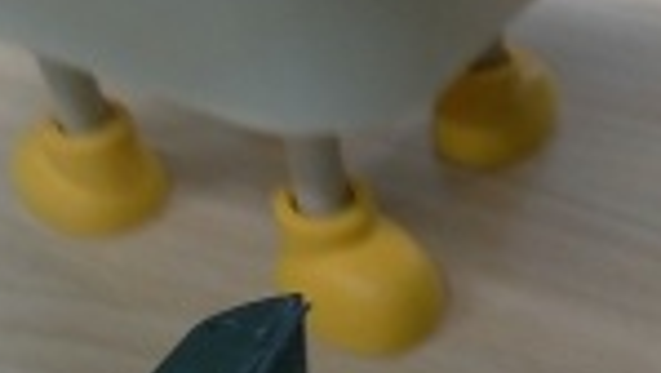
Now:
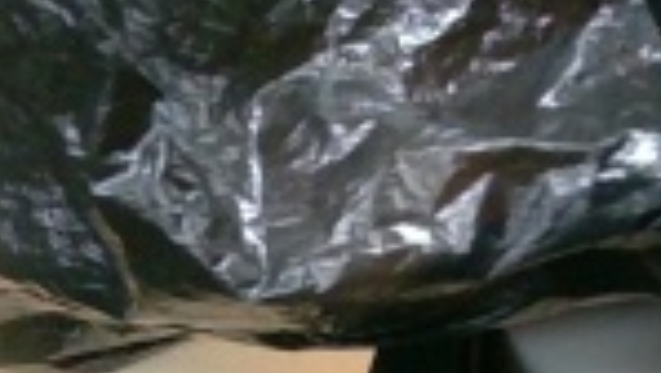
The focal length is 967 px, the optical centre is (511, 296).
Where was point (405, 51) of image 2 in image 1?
out of view
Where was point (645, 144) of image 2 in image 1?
out of view
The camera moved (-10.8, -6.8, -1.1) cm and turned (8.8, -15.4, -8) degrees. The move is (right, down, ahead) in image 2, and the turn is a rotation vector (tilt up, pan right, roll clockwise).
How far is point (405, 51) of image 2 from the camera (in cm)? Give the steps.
Same point in image 1: out of view, so can't triangulate
Depth by eye ~ 7.4 cm
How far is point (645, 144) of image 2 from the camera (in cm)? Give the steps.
Same point in image 1: out of view, so can't triangulate
Depth by eye ~ 7.0 cm
